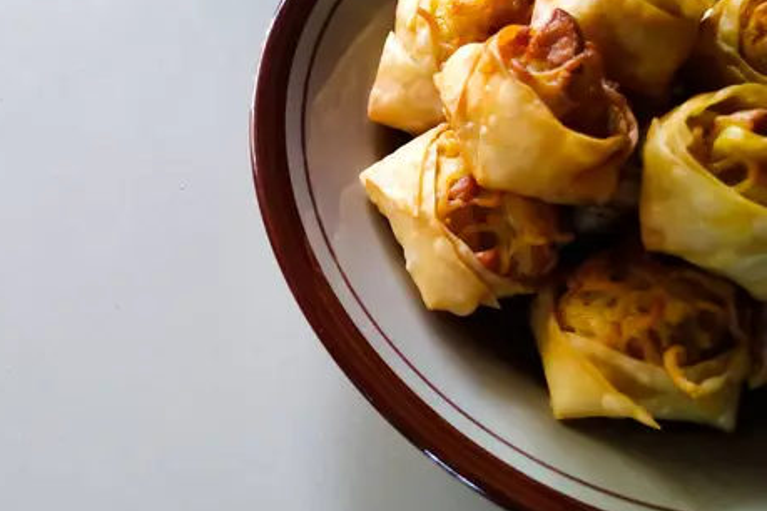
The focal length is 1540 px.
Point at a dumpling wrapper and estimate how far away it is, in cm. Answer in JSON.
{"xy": [624, 379], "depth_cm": 31.3}
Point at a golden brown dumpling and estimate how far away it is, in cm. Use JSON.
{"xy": [644, 343], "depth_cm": 31.3}
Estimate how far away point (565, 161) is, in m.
0.307
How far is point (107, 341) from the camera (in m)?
0.363
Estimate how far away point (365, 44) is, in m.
0.360
